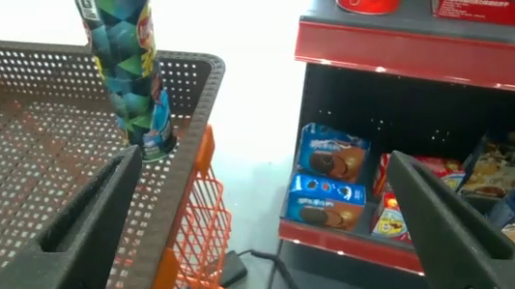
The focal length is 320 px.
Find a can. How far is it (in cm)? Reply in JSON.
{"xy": [117, 19], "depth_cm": 25.4}
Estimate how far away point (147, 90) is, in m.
0.315
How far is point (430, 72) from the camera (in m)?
0.314
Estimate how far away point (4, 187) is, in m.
0.357
